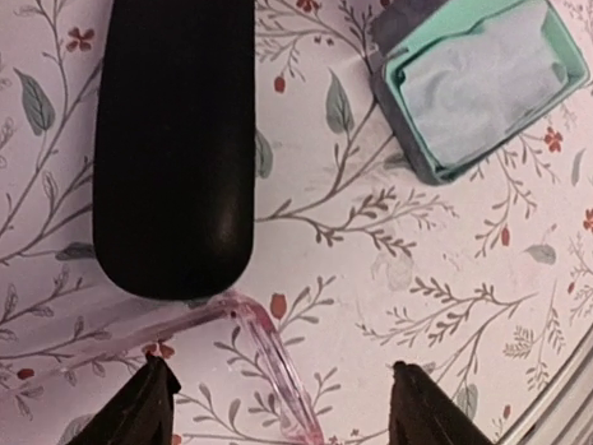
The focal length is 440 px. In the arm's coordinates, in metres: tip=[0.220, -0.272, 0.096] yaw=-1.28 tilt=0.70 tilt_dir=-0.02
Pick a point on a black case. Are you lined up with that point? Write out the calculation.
Black case: pixel (174, 175)
Where the gripper would land if lowered straight down: (229, 329)
Gap right in the picture ~ -0.025 m
Gap up in the picture ~ 0.060 m
Picture right, in the arm's axes = (cos(yaw), sin(yaw)) = (cos(-1.28), sin(-1.28)) = (0.287, -0.958)
Picture up, in the arm's axes = (-sin(yaw), cos(yaw)) = (0.958, 0.287)
Move = gap right * picture right + gap up * picture up = -0.025 * (0.287, -0.958) + 0.060 * (0.958, 0.287) = (0.050, 0.041) m
Target = tip + move = (0.220, -0.272) + (0.050, 0.041) = (0.270, -0.231) m
Length of the move = sqrt(0.050**2 + 0.041**2) = 0.065 m
Lined up (within 0.02 m)? 0.065 >= 0.02, so no
